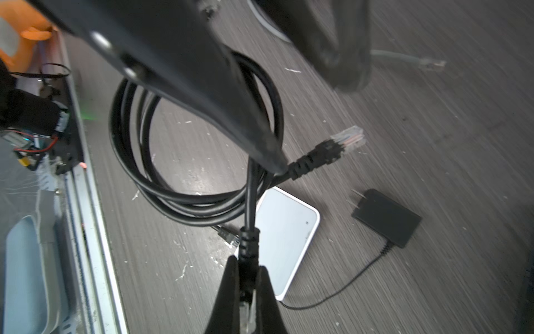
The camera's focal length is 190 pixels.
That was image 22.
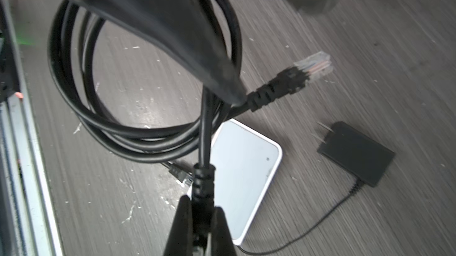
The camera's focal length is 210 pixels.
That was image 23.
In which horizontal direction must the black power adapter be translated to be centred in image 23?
left
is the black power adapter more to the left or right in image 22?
right
